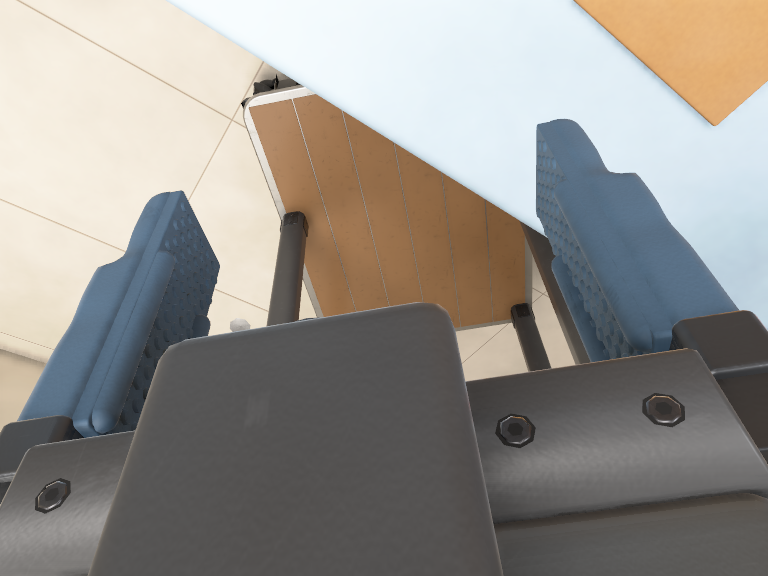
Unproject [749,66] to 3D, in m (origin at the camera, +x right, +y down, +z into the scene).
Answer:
(0.291, -0.176, 0.441)

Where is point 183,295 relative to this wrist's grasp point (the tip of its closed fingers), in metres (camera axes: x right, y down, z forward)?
(-0.045, 0.027, -0.016)

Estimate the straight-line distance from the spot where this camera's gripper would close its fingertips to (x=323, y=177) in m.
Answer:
1.075

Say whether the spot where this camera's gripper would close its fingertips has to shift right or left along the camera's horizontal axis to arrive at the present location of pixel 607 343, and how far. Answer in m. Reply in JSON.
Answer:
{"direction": "right", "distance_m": 0.050}

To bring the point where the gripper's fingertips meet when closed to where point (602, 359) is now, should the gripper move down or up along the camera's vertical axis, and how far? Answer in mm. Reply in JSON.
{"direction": "down", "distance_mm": 39}

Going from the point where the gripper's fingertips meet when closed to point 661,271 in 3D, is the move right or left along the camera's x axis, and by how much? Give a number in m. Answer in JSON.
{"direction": "right", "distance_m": 0.053}

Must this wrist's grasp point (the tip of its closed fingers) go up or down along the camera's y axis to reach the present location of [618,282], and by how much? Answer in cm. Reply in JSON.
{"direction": "down", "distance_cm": 2.4}

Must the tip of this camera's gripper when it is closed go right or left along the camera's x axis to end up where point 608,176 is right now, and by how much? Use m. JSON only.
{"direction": "right", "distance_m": 0.053}

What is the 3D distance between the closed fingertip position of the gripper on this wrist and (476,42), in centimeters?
32.2

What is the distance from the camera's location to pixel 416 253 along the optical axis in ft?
4.449

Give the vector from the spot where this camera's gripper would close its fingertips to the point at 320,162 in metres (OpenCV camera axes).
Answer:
(-0.129, -0.242, 1.021)

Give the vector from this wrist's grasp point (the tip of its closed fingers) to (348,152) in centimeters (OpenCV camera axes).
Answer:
(-6.9, -26.0, 100.8)

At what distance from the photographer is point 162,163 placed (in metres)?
1.316

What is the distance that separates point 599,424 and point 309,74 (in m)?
0.419

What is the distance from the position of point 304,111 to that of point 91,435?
107.5 cm

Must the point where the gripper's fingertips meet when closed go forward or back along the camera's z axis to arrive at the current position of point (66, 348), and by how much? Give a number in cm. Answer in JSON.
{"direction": "back", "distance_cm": 4.7}

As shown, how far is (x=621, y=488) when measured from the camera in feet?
0.200

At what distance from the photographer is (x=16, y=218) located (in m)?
1.400

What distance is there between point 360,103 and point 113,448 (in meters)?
0.413

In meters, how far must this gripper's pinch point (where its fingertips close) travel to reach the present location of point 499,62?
0.331
